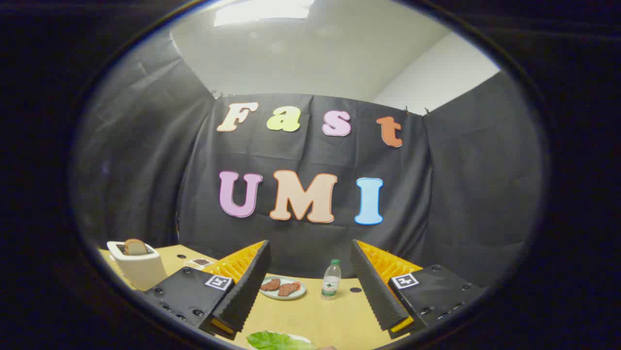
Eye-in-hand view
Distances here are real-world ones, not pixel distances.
Q: I'd like to know the distance between the spot at [422, 96] and the spot at [296, 160]. Roughly is fine.
A: From the spot at [422, 96] to the spot at [296, 160] it is 56 inches.
Q: Can you tell how far the spot at [422, 96] is from the camera? Roughly is fine.
A: The spot at [422, 96] has a depth from the camera of 42 inches.
Q: Compared with the spot at [275, 218], is the spot at [398, 90] closer to the camera?
A: no
Q: Could you tell me how far apart the spot at [275, 218] and the spot at [344, 126] really are? Roughly is fine.
A: The 3D distance between the spot at [275, 218] and the spot at [344, 126] comes to 31 inches.
Q: Straight-line distance, the spot at [398, 90] to the spot at [211, 81]? Roughly is fine.
A: A straight line from the spot at [398, 90] to the spot at [211, 81] would be 109 inches long.
Q: How far away does the spot at [344, 126] sit from the point where this was shot? Roughly is fine.
A: The spot at [344, 126] appears at a camera distance of 40 inches.
Q: How far from the camera would you say the spot at [211, 81] is? Roughly is fine.
A: From the viewpoint of this photo, the spot at [211, 81] is 64 inches away.
